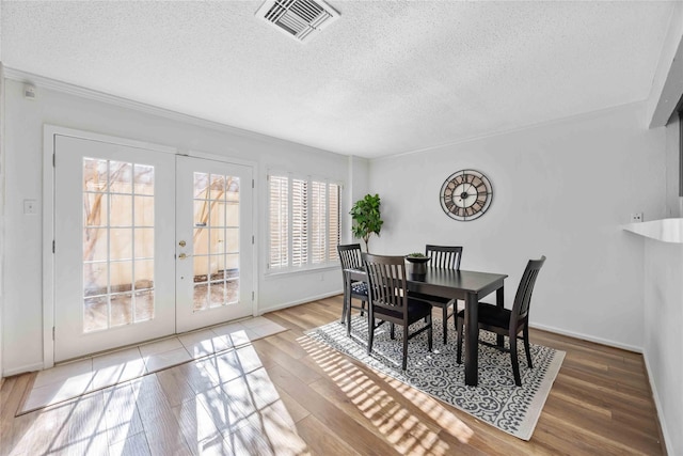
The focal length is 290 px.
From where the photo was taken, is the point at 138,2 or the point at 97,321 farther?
the point at 97,321

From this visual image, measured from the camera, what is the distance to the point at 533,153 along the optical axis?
3.56 metres

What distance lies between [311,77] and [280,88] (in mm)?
364

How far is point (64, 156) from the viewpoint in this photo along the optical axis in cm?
261

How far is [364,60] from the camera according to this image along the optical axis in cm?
218

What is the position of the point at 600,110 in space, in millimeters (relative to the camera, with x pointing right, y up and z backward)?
(2780, 1261, -3088)

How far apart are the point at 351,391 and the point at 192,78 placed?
290 cm

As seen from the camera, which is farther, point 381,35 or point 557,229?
point 557,229

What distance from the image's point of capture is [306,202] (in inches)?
182

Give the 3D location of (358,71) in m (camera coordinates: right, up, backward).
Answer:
(0.13, 1.27, -2.33)

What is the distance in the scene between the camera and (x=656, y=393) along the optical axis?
206 centimetres

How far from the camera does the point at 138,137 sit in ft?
9.87

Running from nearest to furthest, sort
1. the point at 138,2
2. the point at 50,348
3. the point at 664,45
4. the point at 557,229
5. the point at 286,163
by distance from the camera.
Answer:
the point at 138,2
the point at 664,45
the point at 50,348
the point at 557,229
the point at 286,163

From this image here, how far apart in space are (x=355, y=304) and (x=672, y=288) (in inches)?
137

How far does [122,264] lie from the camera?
2.91 metres

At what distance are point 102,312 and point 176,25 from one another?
2674 mm

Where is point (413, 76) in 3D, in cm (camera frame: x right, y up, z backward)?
(61, 128, -242)

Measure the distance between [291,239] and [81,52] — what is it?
2978 millimetres

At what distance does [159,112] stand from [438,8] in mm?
2910

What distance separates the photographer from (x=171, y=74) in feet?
7.88

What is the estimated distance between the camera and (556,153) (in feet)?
11.1

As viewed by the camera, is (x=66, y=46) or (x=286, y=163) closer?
(x=66, y=46)

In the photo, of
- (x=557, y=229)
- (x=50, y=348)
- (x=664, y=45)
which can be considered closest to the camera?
(x=664, y=45)
